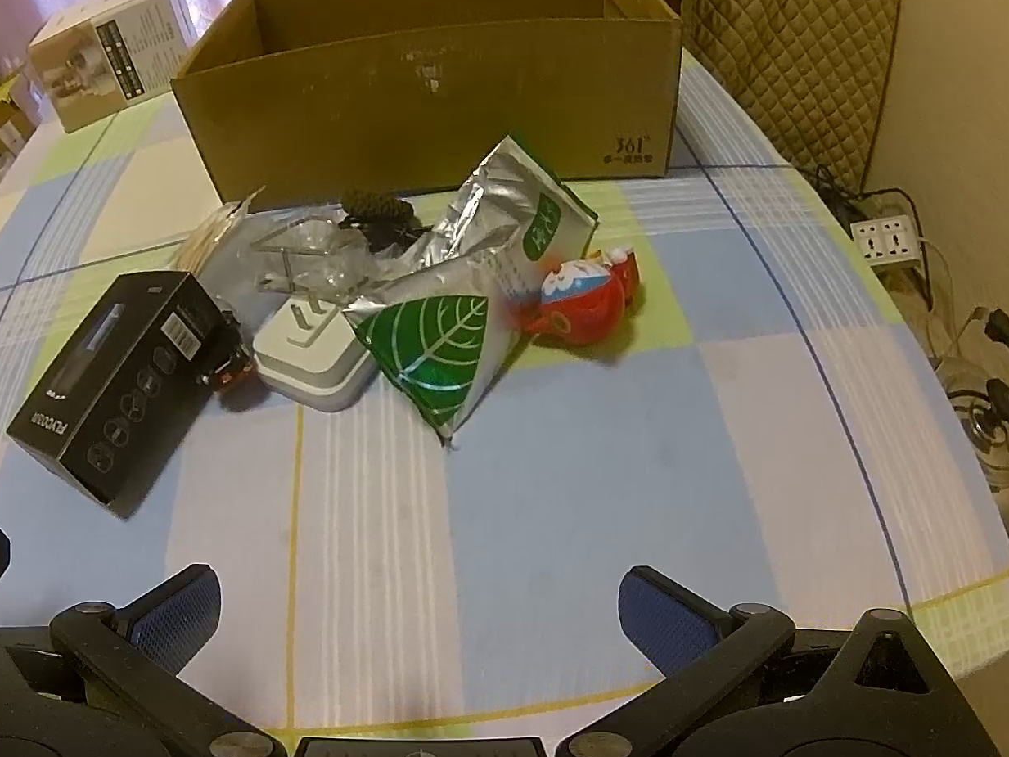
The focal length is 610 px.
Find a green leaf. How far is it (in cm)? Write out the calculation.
Pixel: (423, 344)
Endpoints: (392, 381), (488, 312)
Size in pixels = √((488 - 392)² + (381 - 312)²) = 118 px
True size ≈ 6.0 cm
Distance = focal length × true size / size in pixels = 610 × 6.0 / 118 = 31.0 cm
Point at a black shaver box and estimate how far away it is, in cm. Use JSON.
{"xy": [128, 385], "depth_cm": 28.9}
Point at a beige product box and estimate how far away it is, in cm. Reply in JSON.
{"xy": [110, 51], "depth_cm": 53.1}
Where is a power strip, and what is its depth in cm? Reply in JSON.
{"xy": [887, 241], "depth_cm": 65.7}
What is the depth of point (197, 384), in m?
0.33
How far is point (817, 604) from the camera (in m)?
0.23
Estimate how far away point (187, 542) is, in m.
0.30
